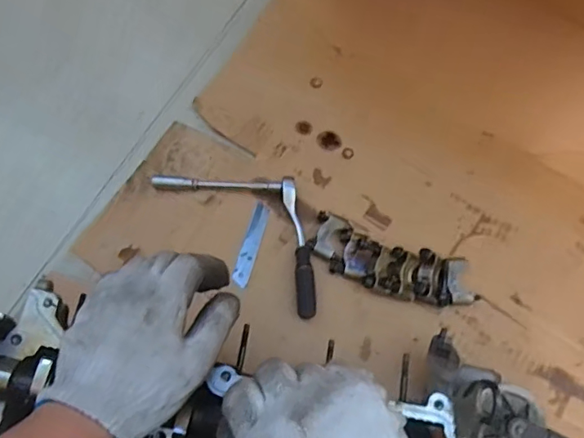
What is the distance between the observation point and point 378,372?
1.708ft

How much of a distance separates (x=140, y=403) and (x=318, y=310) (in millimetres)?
246

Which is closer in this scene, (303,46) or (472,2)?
(472,2)

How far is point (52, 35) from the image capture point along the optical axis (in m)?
0.645

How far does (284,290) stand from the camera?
536mm

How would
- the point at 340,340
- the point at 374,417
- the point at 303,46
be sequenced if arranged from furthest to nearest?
1. the point at 303,46
2. the point at 340,340
3. the point at 374,417

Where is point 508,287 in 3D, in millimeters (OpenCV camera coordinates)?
(226, 71, 560)

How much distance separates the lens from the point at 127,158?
0.591 metres

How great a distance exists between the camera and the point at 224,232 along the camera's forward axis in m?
0.560

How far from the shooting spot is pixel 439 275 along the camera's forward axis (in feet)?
1.758

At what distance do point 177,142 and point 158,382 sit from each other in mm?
333

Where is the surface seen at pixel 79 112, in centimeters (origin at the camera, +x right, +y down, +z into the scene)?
(-25.6, -12.9, 61.1)

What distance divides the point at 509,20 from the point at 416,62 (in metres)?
0.105

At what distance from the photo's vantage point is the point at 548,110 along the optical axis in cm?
60.7

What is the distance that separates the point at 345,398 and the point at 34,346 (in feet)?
0.788

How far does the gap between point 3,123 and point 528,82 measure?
0.619 meters

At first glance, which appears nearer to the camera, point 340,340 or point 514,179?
point 340,340

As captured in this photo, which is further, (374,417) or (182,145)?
(182,145)

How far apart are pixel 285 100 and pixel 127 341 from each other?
38.9 cm

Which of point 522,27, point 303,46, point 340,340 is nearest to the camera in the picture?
point 340,340

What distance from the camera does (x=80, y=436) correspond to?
0.294 m

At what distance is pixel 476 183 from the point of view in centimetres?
60.5

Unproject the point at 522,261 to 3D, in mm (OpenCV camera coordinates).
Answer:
(245, 46, 571)
